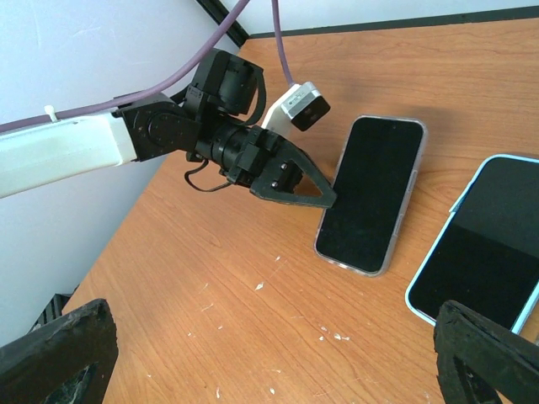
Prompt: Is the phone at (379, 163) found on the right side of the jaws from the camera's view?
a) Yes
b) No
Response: a) Yes

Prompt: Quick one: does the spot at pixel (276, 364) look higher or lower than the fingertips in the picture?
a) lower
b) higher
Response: a) lower

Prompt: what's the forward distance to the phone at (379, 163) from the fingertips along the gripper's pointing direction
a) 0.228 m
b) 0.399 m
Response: a) 0.228 m

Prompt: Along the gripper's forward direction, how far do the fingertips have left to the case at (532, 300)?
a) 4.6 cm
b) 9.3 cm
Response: b) 9.3 cm

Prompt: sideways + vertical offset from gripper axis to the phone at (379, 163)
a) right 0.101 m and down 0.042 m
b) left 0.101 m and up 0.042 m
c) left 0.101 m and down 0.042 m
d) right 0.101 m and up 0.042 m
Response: a) right 0.101 m and down 0.042 m

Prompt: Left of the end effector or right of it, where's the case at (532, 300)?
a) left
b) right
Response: b) right

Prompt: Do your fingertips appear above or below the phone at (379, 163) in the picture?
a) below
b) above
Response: a) below

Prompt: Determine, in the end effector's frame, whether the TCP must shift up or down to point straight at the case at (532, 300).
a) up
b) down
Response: b) down

